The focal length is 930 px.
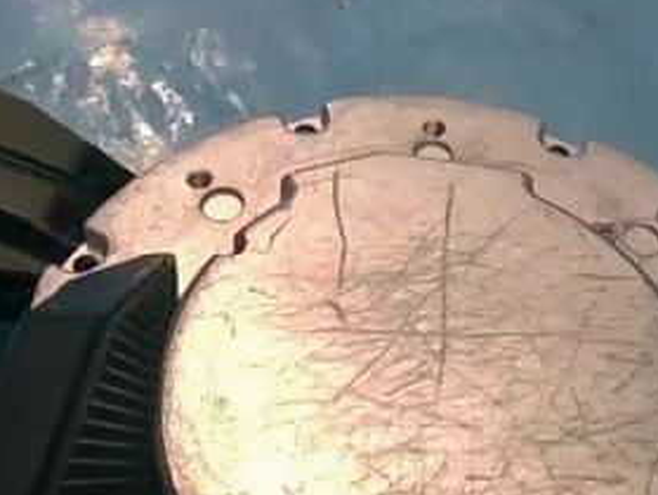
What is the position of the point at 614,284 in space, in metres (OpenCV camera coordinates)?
(0.031, 0.004, 0.103)

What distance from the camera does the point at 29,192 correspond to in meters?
0.130

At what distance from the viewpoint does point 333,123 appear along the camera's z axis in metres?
0.123

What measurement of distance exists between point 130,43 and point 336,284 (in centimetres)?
11.4

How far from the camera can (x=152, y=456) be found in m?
0.090

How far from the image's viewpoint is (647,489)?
9.0 centimetres

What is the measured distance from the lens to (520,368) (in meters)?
0.097

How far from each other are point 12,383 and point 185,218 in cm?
4.0

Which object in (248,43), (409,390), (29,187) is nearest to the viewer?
(409,390)

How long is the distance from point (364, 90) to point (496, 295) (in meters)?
0.102

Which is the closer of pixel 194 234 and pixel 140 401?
pixel 140 401

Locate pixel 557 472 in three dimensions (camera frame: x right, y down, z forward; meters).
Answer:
(0.022, 0.021, 0.090)

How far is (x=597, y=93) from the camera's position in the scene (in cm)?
19.4

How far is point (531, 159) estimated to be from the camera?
121 millimetres

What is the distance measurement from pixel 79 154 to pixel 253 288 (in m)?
0.048

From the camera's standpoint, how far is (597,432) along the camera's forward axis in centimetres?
9.3

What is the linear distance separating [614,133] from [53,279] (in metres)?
0.125

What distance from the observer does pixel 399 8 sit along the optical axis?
20.8cm

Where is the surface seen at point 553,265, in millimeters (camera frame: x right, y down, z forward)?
(25, 2, 104)

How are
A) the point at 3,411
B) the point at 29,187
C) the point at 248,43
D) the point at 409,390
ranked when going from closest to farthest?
1. the point at 3,411
2. the point at 409,390
3. the point at 29,187
4. the point at 248,43

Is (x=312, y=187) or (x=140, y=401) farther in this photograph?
(x=312, y=187)

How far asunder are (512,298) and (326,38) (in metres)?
0.116
